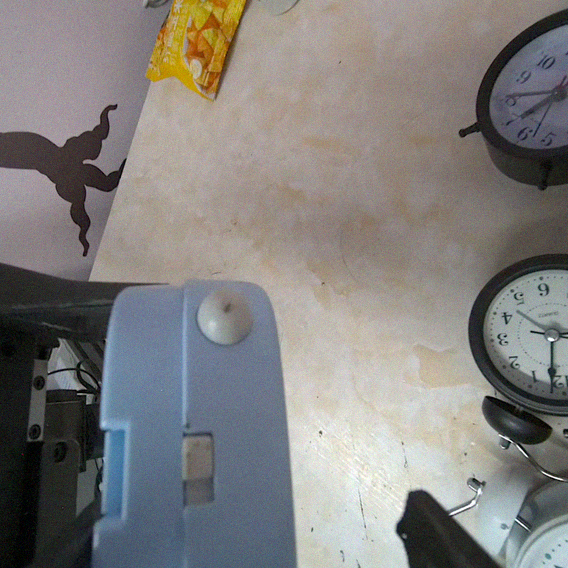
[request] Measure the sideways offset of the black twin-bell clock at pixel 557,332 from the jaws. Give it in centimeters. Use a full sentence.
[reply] The lateral shift required before the jaws line up with the black twin-bell clock at pixel 557,332 is 16 cm to the right.
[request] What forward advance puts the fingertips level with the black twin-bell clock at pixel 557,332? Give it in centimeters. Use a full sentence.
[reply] Ignoring sideways offset, the black twin-bell clock at pixel 557,332 is ahead of the fingertips along the gripper's axis by 12 cm.
